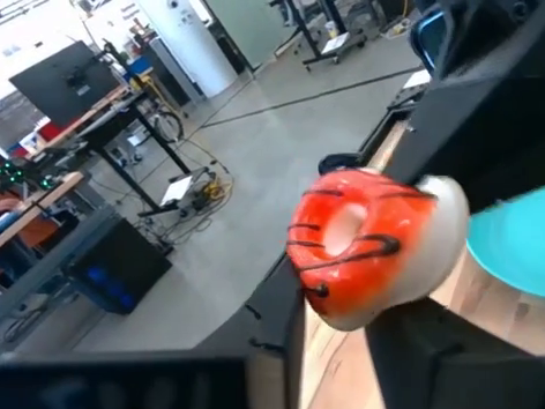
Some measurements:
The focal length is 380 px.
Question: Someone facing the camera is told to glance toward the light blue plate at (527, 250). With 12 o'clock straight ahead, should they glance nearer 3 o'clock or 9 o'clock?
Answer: 9 o'clock.

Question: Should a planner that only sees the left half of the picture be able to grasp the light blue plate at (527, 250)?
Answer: No.

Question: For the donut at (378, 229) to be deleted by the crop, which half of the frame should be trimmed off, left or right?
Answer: Right.

